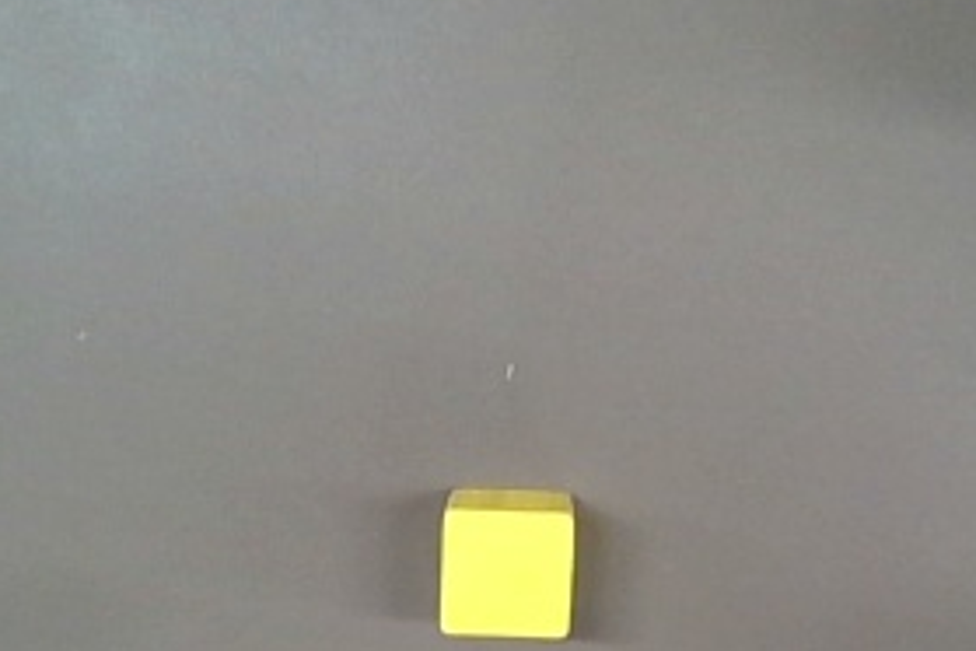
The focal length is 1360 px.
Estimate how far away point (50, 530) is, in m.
0.562
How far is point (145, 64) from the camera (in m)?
0.528
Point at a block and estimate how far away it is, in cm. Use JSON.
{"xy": [508, 561], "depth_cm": 51.6}
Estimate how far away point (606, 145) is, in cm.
53.4
